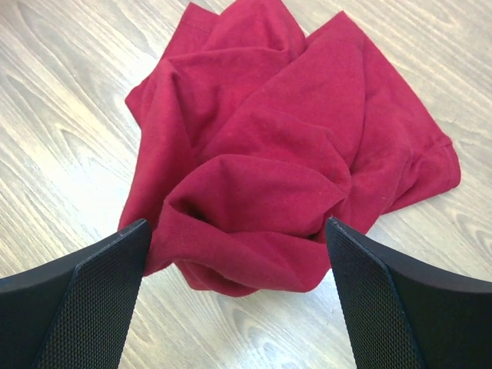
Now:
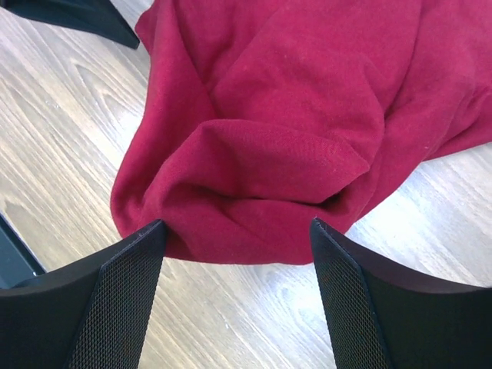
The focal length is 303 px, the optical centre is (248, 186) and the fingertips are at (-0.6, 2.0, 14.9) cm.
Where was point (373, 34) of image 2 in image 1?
[331, 112]
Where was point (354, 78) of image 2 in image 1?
[322, 141]
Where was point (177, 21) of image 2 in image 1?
[176, 91]
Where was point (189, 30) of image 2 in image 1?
[183, 101]
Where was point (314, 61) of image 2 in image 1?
[289, 129]
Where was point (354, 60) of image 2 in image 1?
[319, 130]
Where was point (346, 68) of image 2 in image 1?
[314, 134]
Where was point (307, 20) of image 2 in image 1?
[279, 100]
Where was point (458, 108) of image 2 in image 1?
[404, 169]
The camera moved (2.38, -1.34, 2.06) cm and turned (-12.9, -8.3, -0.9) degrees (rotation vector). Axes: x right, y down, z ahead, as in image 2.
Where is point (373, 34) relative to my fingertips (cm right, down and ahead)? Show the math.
In image 1: (331, 112)
Lens distortion: small
Corrected for the turn = (331, 112) rotated by (12.9, 8.3, 0.9) degrees = (393, 29)
Disparity in x = 393 - 373 = 20 px
Pixels from centre = 393 - 248 = 145 px
Depth = (focal length × move right - pixels from centre × move ahead) / disparity = (303 × 2.38 - 145 × 2.06) / 20 = (721.14 - 298.7) / 20 = 422.44 / 20 = 21.1 cm
Right of the camera ≈ 8.9 cm
Down from the camera ≈ -10.7 cm
Offset = (right, down, depth) - fingertips = (8.9, -10.7, 21.1) - (-0.6, 2.0, 14.9) = (9.5, -12.7, 6.2) cm
Would closing now pinch that exact spot? no
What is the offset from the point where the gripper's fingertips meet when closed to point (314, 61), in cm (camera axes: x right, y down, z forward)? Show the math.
In image 1: (289, 129)
Lens distortion: small
Corrected for the turn = (289, 129) rotated by (12.9, 8.3, 0.9) degrees = (341, 52)
Disparity in x = 341 - 314 = 27 px
Pixels from centre = 341 - 248 = 93 px
Depth = (focal length × move right - pixels from centre × move ahead) / disparity = (303 × 2.38 - 93 × 2.06) / 27 = (721.14 - 191.58) / 27 = 529.56 / 27 = 19.6 cm
Right of the camera = (x - centre x) × depth / focal length = (314 - 248) × 19.6 / 303 = 4.3 cm
Down from the camera = (y - centre y) × depth / focal length = (61 - 186) × 19.6 / 303 = -8.1 cm
Offset = (right, down, depth) - fingertips = (4.3, -8.1, 19.6) - (-0.6, 2.0, 14.9) = (4.9, -10.1, 4.7) cm
Would closing now pinch that exact spot? no
